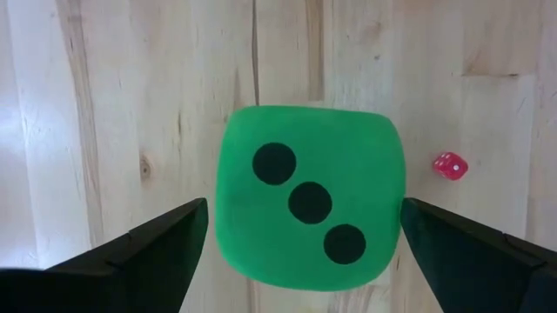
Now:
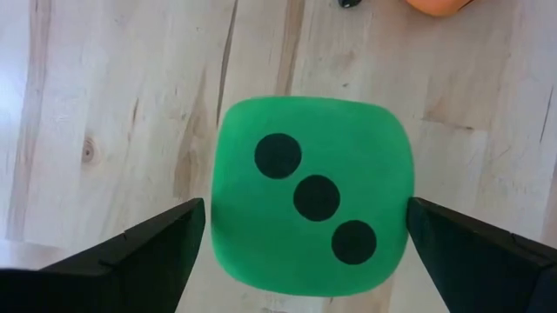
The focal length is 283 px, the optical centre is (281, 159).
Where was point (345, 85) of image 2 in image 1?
[376, 57]
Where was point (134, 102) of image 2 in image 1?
[177, 114]
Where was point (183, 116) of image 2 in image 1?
[225, 119]
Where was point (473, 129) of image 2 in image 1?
[518, 75]
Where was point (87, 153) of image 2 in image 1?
[144, 170]
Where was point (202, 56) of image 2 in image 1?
[231, 57]
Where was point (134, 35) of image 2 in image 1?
[164, 50]
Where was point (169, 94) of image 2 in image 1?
[207, 100]
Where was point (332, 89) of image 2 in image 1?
[365, 64]
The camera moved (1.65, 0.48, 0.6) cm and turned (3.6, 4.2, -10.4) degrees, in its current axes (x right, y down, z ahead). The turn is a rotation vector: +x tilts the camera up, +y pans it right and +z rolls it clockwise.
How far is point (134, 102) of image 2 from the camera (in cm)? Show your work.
In image 1: (177, 114)
Lens distortion: small
Corrected for the turn = (177, 114) rotated by (-3.6, -4.2, 10.4) degrees = (163, 111)
Shift in x = 163 - 134 = 29 px
Pixels from centre = 163 - 281 = -118 px
Depth = (focal length · move right - pixels from centre · move ahead) / shift = (283 · 1.65 - (-118) · 0.6) / 29 = (466.95 - (-70.8)) / 29 = 537.75 / 29 = 18.5 cm
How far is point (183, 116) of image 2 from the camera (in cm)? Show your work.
In image 1: (225, 119)
Lens distortion: small
Corrected for the turn = (225, 119) rotated by (-3.6, -4.2, 10.4) degrees = (210, 125)
Shift in x = 210 - 183 = 27 px
Pixels from centre = 210 - 281 = -71 px
Depth = (focal length · move right - pixels from centre · move ahead) / shift = (283 · 1.65 - (-71) · 0.6) / 27 = (466.95 - (-42.6)) / 27 = 509.55 / 27 = 18.9 cm
